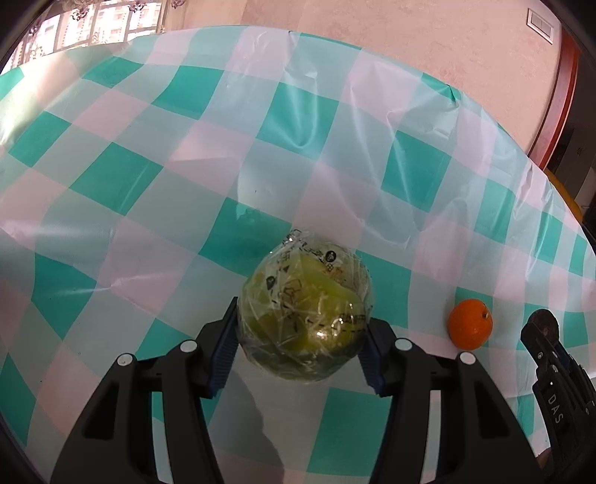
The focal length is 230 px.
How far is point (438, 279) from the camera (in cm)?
18.8
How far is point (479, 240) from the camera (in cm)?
17.7
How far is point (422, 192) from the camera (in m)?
0.175
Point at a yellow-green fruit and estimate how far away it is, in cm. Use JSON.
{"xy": [305, 301], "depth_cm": 7.7}
